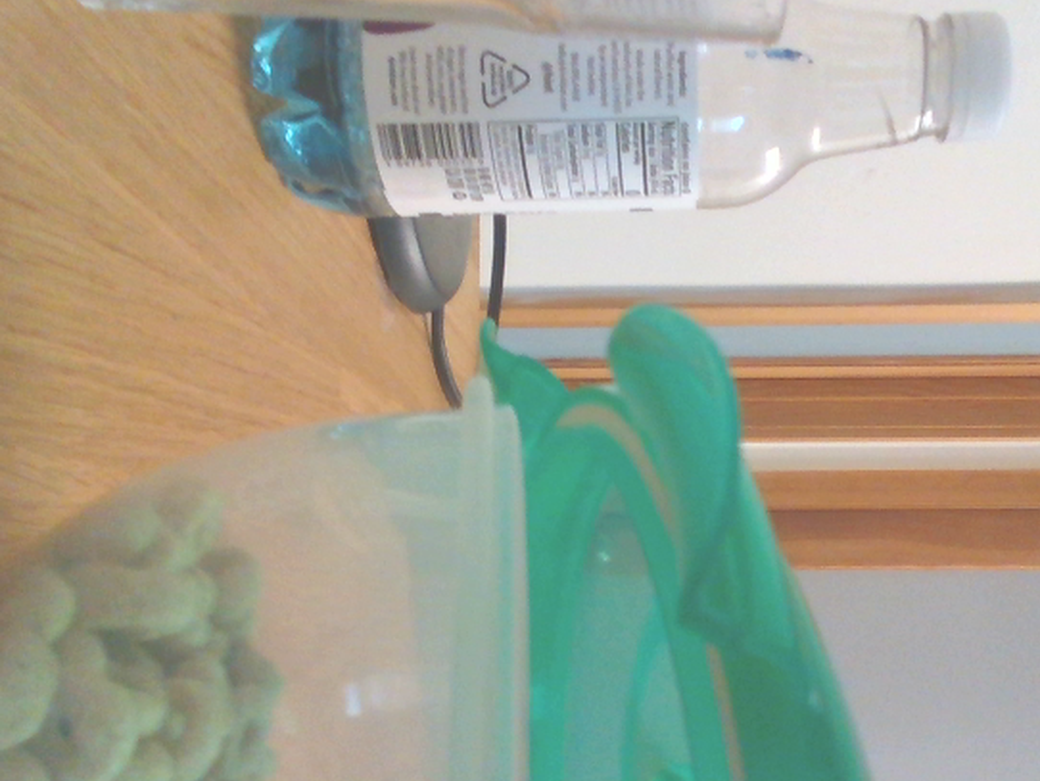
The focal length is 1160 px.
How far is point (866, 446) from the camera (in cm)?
217.6
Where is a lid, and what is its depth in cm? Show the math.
Pixel: (979, 33)
Edge pixels: (977, 139), (979, 12)
Apparent size = √((979 - 977)² + (139 - 12)²) = 127 px
Physical size ≈ 3.4 cm
Distance from the camera = focal length × physical size / apparent size = 1160 × 3.4 / 127 = 31.1 cm
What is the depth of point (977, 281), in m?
1.035
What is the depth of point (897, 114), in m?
0.319
